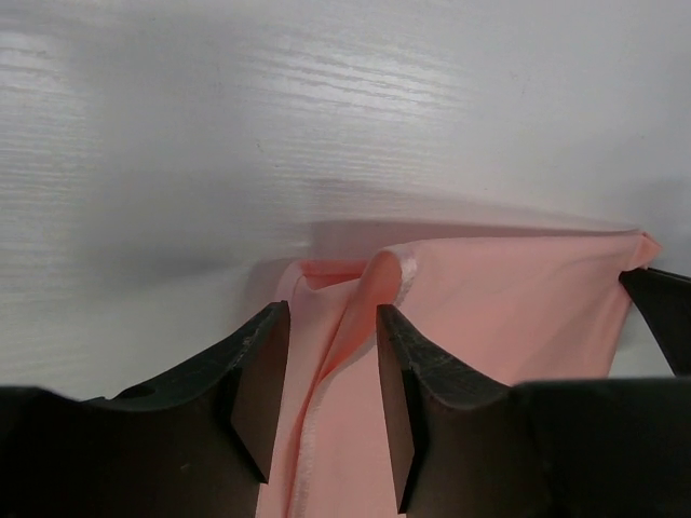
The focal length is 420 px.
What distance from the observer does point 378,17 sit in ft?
0.518

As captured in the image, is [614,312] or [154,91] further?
[614,312]

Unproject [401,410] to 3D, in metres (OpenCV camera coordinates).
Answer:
(0.010, 0.029, 0.083)

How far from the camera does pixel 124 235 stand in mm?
149

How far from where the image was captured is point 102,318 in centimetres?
15.7

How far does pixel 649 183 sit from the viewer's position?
264 mm

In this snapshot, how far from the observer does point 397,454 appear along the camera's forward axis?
9.0cm

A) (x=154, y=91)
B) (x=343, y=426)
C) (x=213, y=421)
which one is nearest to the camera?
(x=213, y=421)

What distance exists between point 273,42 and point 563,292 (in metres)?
0.221

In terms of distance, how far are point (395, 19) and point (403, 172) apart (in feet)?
0.195

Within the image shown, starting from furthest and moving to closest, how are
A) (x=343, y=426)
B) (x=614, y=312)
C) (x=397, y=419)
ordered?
1. (x=614, y=312)
2. (x=343, y=426)
3. (x=397, y=419)

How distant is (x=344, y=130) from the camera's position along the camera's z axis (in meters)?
0.169

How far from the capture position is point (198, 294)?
0.553 feet

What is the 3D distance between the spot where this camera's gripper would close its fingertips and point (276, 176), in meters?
0.057

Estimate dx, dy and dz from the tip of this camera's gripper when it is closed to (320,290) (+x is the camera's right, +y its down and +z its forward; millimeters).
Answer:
(-7, -5, 35)

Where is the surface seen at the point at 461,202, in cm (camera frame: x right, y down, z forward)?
(5.5, -3.1, 20.7)

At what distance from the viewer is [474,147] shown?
19.8 cm

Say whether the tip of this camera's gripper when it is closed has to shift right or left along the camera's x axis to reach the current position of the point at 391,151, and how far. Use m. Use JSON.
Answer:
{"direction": "right", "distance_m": 0.024}

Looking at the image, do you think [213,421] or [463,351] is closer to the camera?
[213,421]

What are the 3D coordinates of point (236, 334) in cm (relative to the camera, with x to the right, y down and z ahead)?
(-2.9, 1.8, 11.1)

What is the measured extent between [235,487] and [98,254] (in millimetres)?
106

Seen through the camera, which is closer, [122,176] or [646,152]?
[122,176]

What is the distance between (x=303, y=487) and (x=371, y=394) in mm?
62

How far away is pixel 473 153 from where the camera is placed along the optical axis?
199 mm

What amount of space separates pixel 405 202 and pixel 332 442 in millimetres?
134

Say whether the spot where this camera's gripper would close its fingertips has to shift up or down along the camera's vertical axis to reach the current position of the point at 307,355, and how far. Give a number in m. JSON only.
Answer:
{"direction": "down", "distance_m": 0.025}

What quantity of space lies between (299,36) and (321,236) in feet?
0.252
